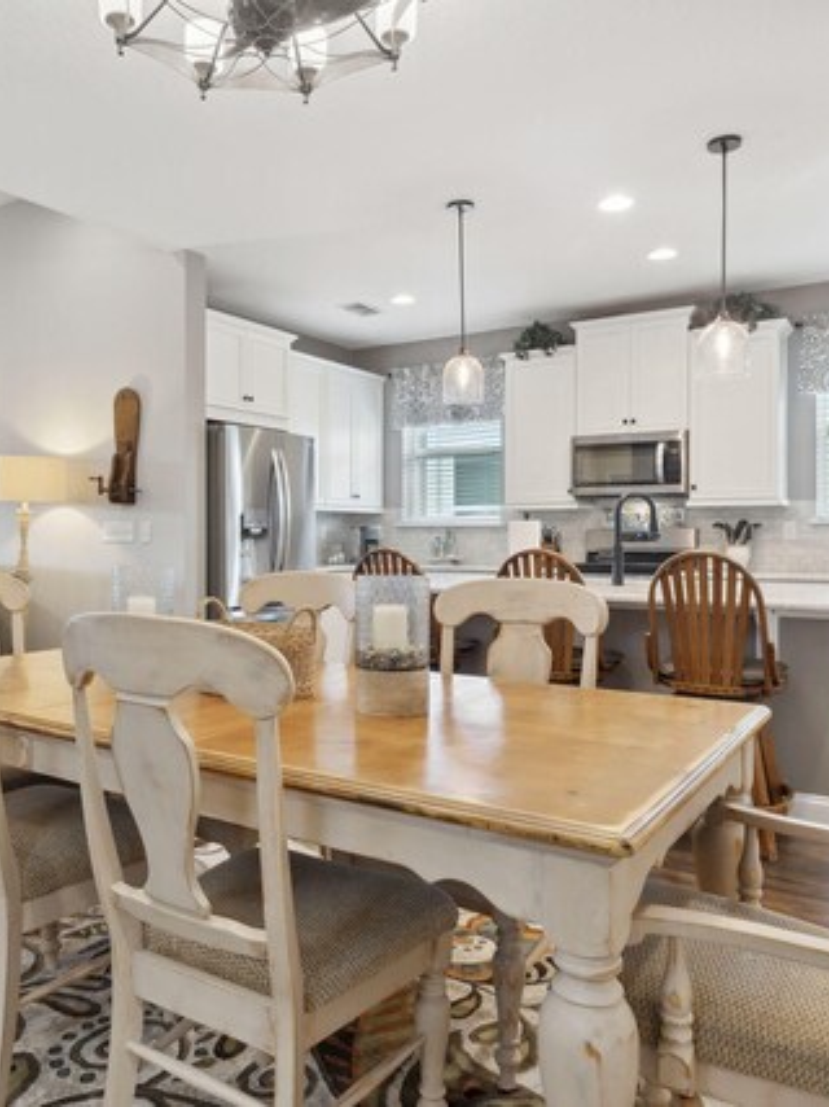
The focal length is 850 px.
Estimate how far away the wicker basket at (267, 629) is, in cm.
181.6
